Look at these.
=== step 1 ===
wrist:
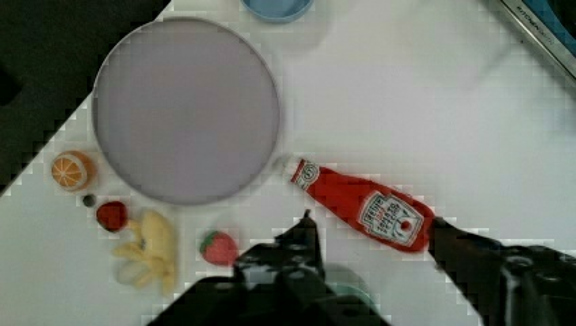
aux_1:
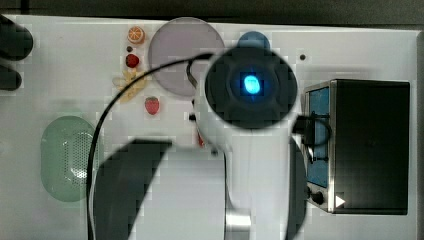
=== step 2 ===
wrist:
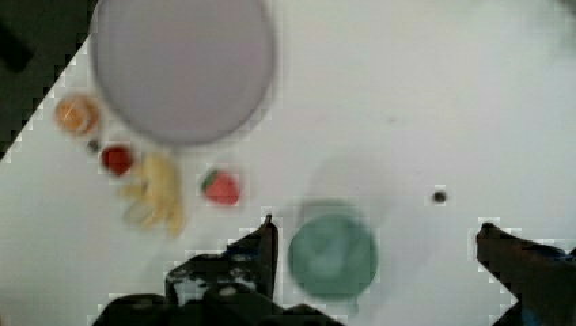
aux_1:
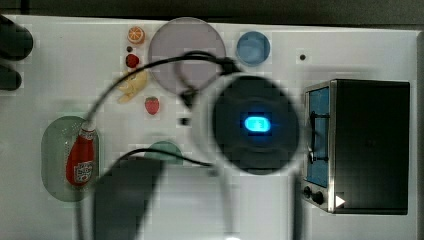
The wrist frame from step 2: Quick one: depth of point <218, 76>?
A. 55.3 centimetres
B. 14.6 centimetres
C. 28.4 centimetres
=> A
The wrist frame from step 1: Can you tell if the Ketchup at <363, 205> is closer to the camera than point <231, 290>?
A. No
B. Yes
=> A
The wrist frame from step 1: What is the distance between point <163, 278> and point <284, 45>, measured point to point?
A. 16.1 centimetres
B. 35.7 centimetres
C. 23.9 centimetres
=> B
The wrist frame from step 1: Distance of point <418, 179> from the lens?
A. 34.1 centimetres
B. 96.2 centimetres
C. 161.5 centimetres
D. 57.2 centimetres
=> D
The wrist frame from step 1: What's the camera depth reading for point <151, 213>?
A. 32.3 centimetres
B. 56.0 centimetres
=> B
